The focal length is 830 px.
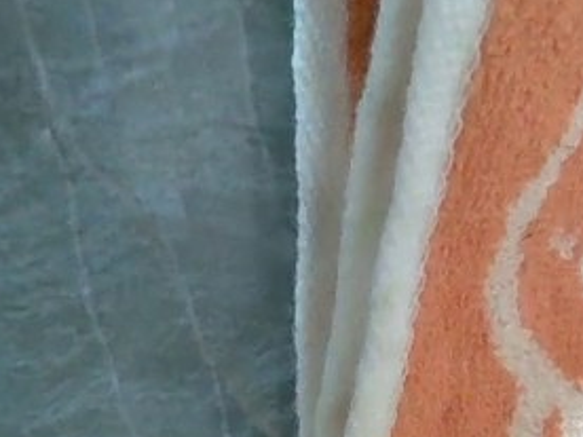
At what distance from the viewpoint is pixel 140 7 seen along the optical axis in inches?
3.60

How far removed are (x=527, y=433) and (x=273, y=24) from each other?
0.060m

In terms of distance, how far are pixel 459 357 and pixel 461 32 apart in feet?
0.128

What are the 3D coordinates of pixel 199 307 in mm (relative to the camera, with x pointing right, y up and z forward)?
(-11, -10, 98)

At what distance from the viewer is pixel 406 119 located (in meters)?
0.090

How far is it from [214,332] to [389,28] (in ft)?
0.131

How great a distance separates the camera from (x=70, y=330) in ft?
0.305

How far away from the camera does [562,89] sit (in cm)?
10.2

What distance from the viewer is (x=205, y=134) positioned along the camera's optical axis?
0.095m

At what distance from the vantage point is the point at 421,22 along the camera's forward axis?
3.52 inches

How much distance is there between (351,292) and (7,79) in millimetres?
43

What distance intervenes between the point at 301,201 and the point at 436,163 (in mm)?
16

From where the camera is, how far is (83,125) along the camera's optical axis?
9.1cm

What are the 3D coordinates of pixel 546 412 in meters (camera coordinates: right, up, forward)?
(0.033, -0.025, 0.106)

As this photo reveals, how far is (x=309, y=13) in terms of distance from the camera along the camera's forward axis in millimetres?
94

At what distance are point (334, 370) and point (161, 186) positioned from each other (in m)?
0.028

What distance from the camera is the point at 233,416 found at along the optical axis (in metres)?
0.101

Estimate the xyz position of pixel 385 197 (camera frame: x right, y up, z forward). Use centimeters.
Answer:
(1.0, 0.2, 9.1)
